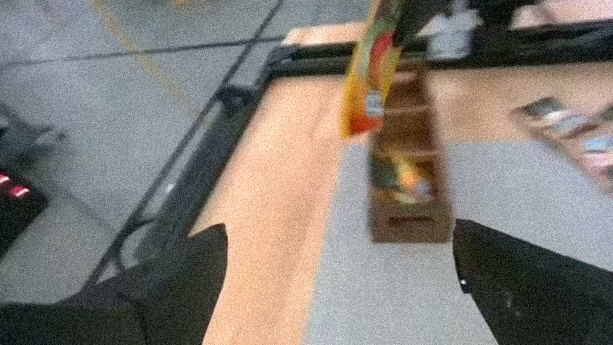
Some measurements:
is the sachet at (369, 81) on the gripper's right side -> yep
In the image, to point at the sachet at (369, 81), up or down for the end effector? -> up
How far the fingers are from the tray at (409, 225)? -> approximately 212 mm
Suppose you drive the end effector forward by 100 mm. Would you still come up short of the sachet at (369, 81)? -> nope
